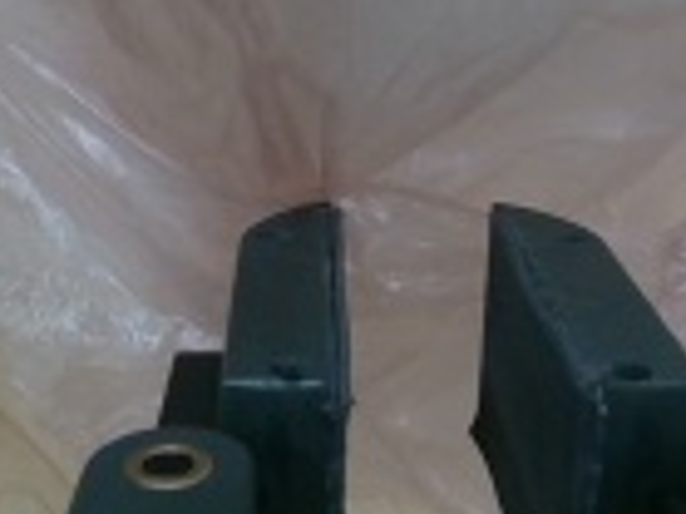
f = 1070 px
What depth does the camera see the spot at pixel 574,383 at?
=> approximately 3.1 inches
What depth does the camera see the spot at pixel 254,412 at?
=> approximately 3.0 inches
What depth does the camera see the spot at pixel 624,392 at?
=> approximately 3.0 inches
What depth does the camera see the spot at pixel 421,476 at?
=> approximately 7.8 inches
